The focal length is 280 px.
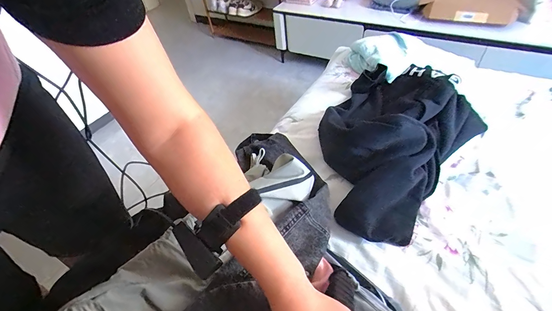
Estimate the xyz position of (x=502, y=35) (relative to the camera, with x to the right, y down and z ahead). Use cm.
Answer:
(103.9, -54.7, 128.1)

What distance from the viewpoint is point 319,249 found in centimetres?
47.4

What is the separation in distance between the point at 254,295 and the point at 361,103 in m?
0.73

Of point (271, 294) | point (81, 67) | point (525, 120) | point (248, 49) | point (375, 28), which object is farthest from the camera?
point (248, 49)

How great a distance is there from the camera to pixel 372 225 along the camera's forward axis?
601mm

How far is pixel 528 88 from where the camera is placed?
0.85 meters

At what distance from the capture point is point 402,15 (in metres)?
1.60

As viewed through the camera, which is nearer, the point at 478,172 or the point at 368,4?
the point at 478,172

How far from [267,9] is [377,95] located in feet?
4.45

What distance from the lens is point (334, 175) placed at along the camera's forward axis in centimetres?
73.4

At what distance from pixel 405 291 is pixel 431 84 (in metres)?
0.55

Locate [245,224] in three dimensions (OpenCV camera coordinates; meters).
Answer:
(-0.034, 0.078, 0.315)

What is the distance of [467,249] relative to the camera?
0.57 m

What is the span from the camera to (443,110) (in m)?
0.73

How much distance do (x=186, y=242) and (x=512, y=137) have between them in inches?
35.09

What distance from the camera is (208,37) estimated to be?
2.42 m

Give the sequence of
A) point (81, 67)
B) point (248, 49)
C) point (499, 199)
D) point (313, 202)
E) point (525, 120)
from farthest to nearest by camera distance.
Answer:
point (248, 49) > point (525, 120) > point (499, 199) > point (313, 202) > point (81, 67)

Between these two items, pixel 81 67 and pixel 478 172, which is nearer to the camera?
pixel 81 67

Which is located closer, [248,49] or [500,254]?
[500,254]

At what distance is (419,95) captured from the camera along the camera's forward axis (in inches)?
30.61

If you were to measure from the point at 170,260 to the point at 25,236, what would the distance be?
12.20 inches

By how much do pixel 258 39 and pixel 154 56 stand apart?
2.00 m

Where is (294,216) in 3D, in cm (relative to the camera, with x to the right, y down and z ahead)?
(3.1, 10.4, 48.0)
